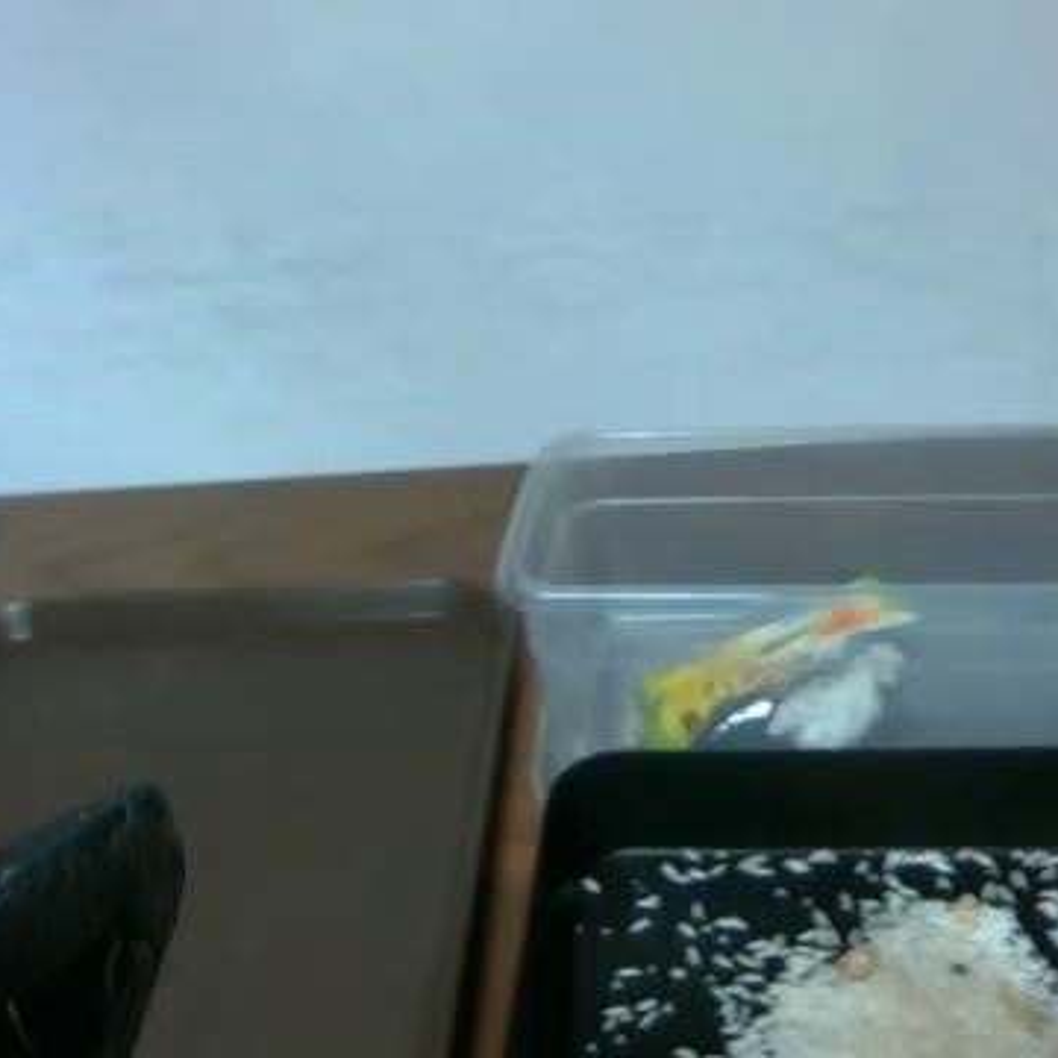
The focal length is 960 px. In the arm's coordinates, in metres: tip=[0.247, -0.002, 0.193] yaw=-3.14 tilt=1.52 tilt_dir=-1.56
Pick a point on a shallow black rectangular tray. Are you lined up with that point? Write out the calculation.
Shallow black rectangular tray: pixel (894, 797)
Going straight down, the gripper lands: below the picture
Offset right in the picture: about 0.074 m
Offset up in the picture: about 0.187 m
Picture right, in the arm's axes = (cos(yaw), sin(yaw)) = (cos(-3.14), sin(-3.14)) = (-1.000, -0.002)
Picture up, in the arm's axes = (-sin(yaw), cos(yaw)) = (0.002, -1.000)
Move = offset right * picture right + offset up * picture up = 0.074 * (-1.000, -0.002) + 0.187 * (0.002, -1.000) = (-0.074, -0.187) m
Goal = tip + move = (0.247, -0.002) + (-0.074, -0.187) = (0.173, -0.189) m
Length of the move = sqrt((-0.074)^2 + (-0.187)^2) = 0.201 m
Lined up (within 0.02 m)? 0.201 >= 0.02, so no
